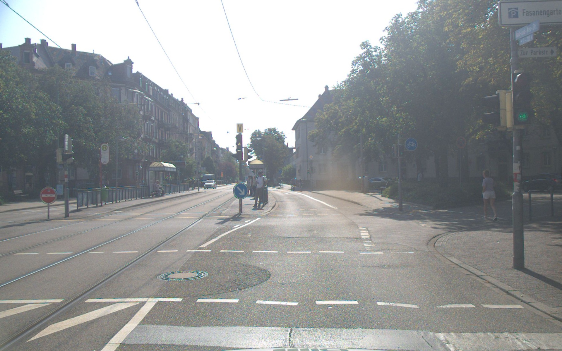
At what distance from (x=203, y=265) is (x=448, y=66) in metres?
22.0

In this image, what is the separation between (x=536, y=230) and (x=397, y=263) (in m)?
6.05

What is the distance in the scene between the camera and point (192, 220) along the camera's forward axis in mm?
17388

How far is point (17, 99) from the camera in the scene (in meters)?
34.1

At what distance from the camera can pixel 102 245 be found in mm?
11109

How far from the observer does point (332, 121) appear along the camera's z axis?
2941 inches

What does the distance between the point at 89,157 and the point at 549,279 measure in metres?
46.9

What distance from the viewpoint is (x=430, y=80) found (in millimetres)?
26993

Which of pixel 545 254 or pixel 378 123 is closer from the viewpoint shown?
pixel 545 254

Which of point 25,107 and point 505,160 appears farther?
point 505,160

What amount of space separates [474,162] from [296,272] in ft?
191

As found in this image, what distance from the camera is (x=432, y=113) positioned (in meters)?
29.7

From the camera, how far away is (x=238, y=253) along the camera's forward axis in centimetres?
958

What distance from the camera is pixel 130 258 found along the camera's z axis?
8971 millimetres

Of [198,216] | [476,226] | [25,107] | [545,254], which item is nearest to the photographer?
[545,254]

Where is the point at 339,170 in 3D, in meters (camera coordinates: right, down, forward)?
(8.48, -0.32, 74.74)

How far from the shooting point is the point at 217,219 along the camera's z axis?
701 inches

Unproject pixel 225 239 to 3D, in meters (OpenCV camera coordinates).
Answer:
(-1.50, 1.60, 11.86)

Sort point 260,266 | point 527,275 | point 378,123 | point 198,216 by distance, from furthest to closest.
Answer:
point 378,123, point 198,216, point 260,266, point 527,275

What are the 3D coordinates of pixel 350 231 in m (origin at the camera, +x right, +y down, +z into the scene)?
(1.85, 1.61, 13.56)

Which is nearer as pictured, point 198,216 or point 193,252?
point 193,252

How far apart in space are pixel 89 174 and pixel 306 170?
3335 centimetres

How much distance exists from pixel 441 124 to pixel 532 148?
1302 inches
